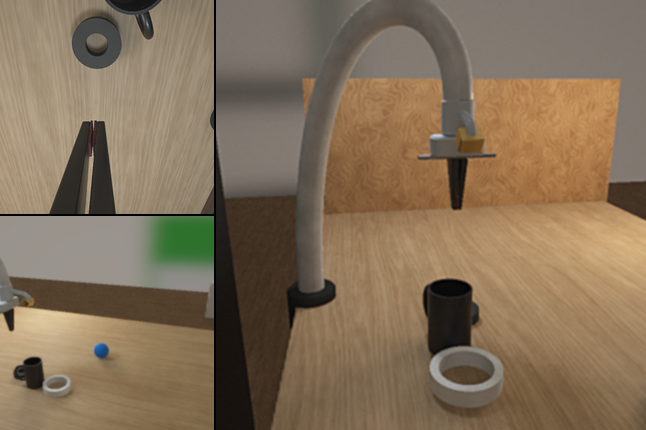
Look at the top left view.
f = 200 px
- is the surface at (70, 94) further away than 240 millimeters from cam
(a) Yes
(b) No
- (a)
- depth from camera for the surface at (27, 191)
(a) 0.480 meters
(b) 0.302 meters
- (a)
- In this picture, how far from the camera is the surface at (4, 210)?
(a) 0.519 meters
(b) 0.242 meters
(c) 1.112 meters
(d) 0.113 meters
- (a)
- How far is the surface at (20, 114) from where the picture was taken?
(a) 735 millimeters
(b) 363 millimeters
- (b)
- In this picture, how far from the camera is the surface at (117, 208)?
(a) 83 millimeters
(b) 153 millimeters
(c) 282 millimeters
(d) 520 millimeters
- (d)
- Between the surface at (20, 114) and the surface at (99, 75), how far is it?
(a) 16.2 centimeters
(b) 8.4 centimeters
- (a)
